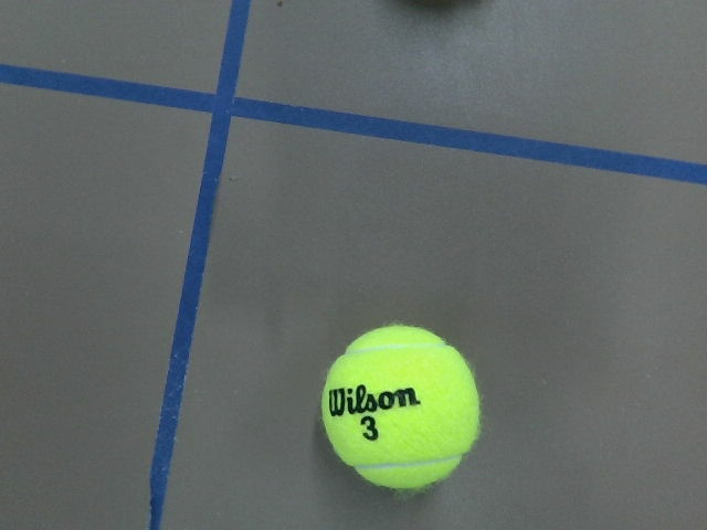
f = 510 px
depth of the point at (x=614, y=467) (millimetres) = 261
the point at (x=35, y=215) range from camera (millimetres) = 276
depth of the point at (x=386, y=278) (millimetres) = 267
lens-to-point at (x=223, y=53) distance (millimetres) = 272
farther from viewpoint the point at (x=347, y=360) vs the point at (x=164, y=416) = point at (x=164, y=416)
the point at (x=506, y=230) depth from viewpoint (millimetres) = 264
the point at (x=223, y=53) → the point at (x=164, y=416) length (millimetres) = 196
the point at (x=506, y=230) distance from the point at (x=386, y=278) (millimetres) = 67
